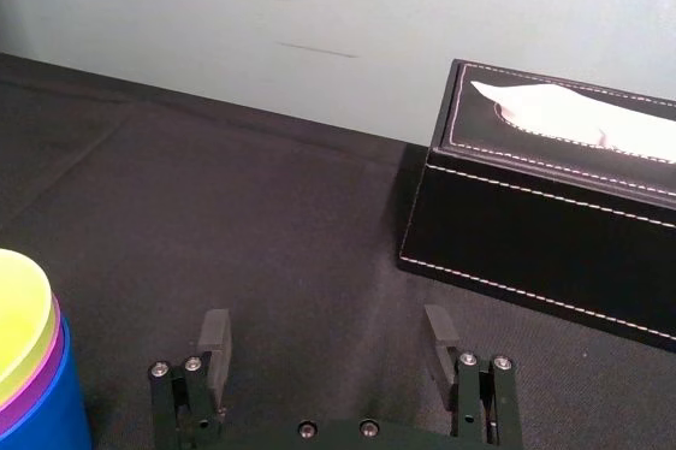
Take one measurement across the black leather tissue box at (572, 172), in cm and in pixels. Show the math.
Actual size: about 14.2 cm
Edges: (535, 308), (596, 86)
Apparent size = sqrt((596 - 535)^2 + (308 - 86)^2) = 230 px
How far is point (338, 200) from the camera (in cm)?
35.7
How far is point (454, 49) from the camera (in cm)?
61.6
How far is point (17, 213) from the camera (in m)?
0.33
